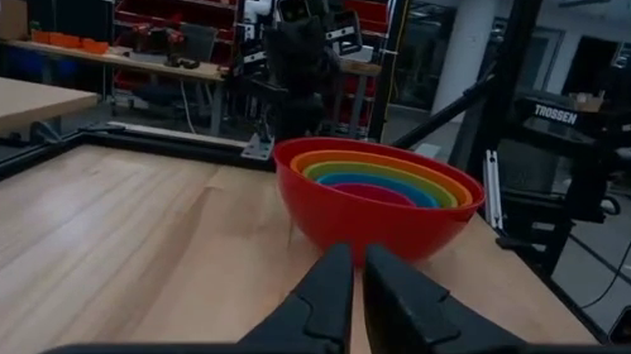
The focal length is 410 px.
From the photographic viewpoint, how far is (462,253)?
0.564 metres

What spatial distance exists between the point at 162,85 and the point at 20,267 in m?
3.393

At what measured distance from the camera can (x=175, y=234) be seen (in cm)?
49.5

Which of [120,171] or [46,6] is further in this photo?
[46,6]

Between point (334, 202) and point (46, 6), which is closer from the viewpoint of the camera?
point (334, 202)

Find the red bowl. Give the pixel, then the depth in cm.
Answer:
[362,219], 40.3 cm

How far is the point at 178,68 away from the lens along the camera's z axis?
8.751 ft

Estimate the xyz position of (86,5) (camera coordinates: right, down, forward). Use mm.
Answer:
(-1919, -1438, 3523)

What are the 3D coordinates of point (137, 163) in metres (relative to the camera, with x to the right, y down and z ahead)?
(-0.303, -0.022, 0.707)

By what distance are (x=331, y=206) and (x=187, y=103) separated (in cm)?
335.1

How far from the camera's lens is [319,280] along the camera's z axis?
8.0 centimetres

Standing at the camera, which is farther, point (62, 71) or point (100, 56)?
point (62, 71)

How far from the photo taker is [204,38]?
3085mm

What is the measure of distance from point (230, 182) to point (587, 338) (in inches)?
20.96

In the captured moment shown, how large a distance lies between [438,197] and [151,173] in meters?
0.451

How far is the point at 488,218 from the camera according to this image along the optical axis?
27.89 inches

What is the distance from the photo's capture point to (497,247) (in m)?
0.601

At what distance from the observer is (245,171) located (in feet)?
2.487
